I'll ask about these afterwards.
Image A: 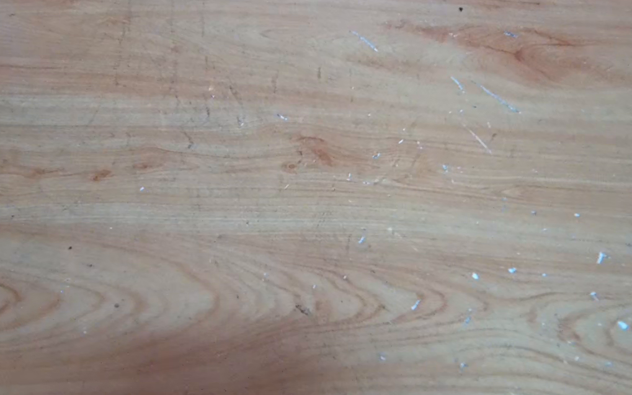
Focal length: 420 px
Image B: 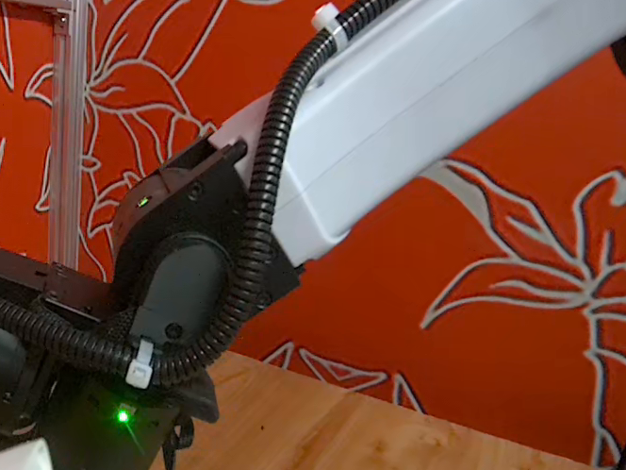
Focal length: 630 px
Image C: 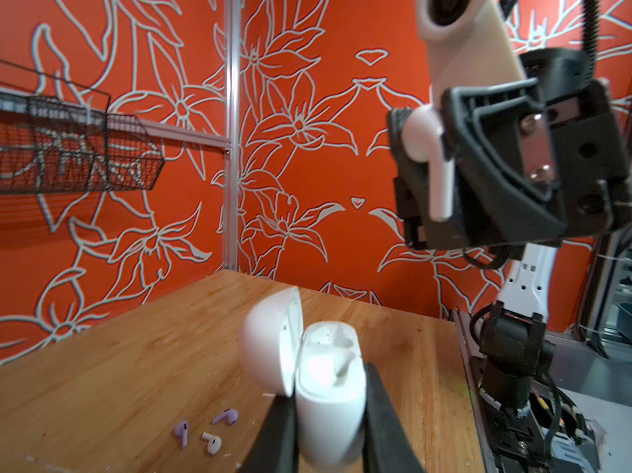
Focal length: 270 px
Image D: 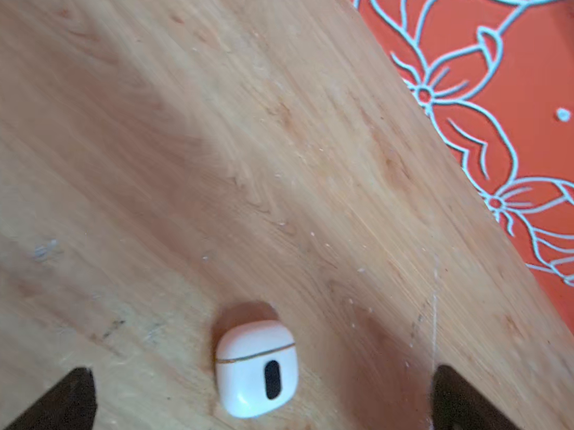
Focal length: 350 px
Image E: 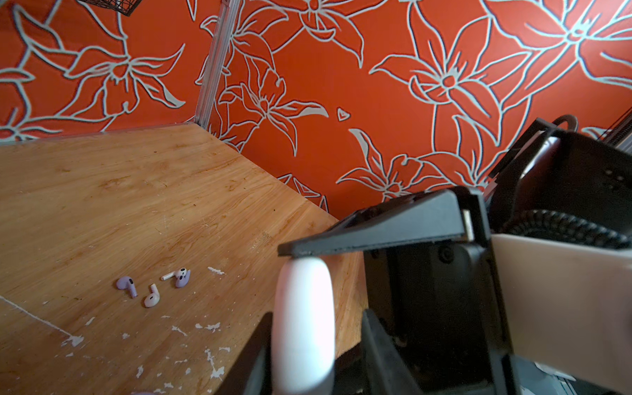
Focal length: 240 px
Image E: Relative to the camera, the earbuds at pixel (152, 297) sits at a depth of 0.327 m.
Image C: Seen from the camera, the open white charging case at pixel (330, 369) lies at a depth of 0.077 m.
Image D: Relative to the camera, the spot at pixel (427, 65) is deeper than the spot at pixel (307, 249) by 0.218 m.
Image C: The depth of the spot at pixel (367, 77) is 0.705 m.
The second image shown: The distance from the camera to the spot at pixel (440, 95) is 0.266 m.
